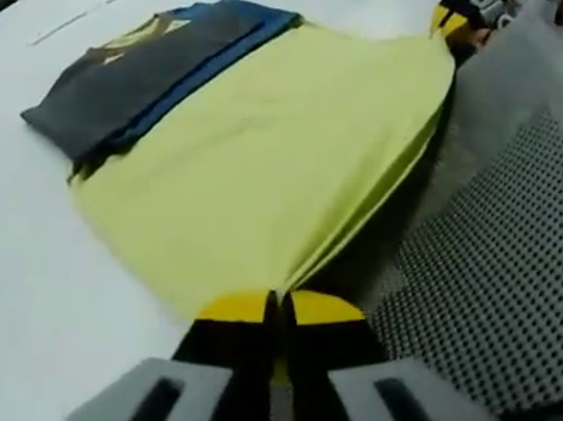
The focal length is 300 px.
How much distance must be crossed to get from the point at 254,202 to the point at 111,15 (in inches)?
18.80

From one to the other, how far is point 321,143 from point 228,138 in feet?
0.236

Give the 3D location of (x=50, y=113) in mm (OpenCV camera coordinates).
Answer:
(-251, -95, 246)

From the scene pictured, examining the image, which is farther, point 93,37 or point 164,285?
point 93,37

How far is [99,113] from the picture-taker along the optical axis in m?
0.243

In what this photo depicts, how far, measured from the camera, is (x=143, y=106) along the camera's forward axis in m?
0.246

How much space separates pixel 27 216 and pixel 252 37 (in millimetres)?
306

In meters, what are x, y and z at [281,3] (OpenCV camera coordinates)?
(0.001, -0.327, 0.402)

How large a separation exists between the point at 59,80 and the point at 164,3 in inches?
9.72

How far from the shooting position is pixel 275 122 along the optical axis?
23.5 cm

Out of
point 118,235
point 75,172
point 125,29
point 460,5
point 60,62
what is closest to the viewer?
point 118,235

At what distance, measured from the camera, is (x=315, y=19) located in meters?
0.375

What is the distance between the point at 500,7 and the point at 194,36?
0.367 metres

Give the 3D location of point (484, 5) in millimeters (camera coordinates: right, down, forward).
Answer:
(232, -216, 221)

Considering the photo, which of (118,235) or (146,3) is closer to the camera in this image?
(118,235)

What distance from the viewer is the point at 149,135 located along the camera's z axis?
0.234 m

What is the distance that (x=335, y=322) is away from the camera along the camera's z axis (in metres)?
0.094

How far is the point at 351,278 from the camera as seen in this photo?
17.7 cm

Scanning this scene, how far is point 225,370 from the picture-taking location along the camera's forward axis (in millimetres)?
68

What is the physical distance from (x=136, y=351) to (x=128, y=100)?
222 mm

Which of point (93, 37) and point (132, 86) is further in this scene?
point (93, 37)

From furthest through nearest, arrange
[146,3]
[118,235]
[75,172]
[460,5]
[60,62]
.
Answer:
[146,3], [60,62], [460,5], [75,172], [118,235]

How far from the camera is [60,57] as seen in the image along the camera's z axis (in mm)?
317
